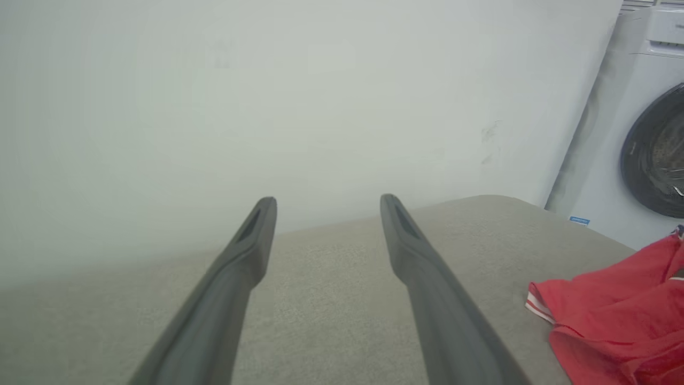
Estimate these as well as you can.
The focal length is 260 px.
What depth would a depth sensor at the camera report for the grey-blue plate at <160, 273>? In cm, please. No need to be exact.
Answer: I can't see the grey-blue plate here.
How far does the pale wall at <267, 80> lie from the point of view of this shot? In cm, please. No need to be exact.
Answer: about 48cm
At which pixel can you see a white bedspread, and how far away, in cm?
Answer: I can't answer that: there isn't a white bedspread in the photo.
